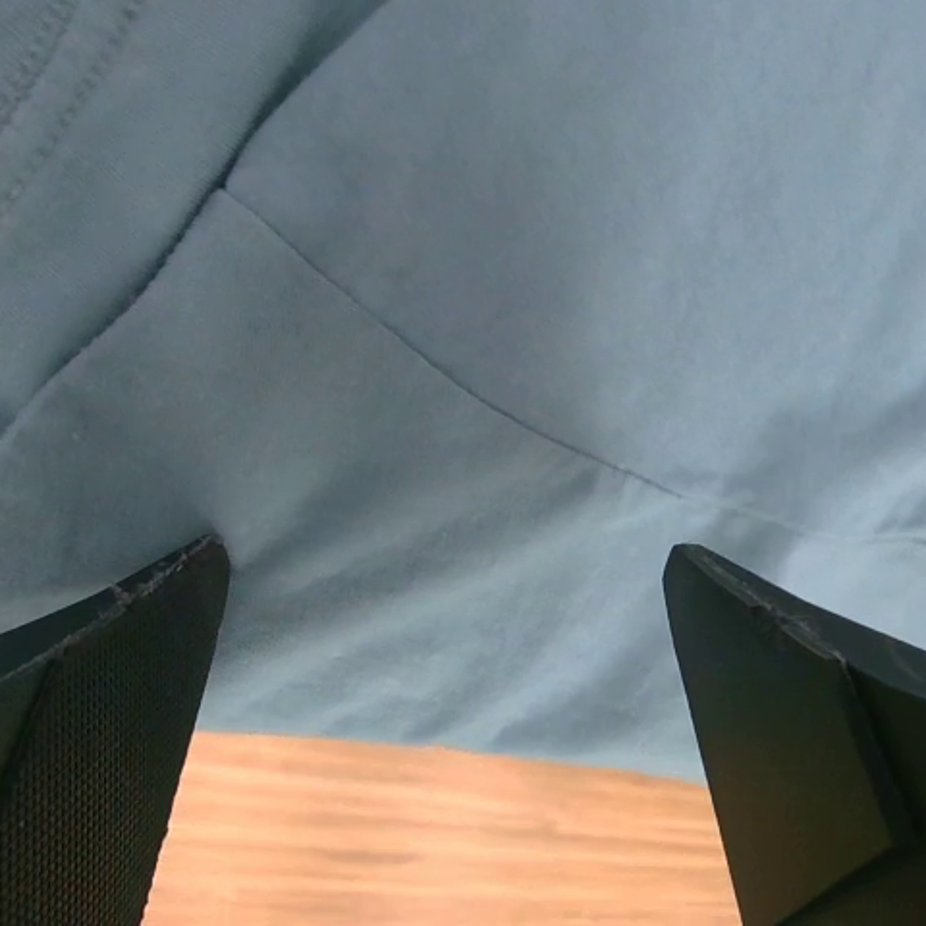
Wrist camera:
how far sideways is the grey-blue cloth @ (462,307) from the tool tip
No need to be exact.
Right 3 mm
How much approach distance remains between the fingertips and the grey-blue cloth @ (462,307)?
1: 56 mm 2: 22 mm 3: 90 mm 4: 36 mm
4
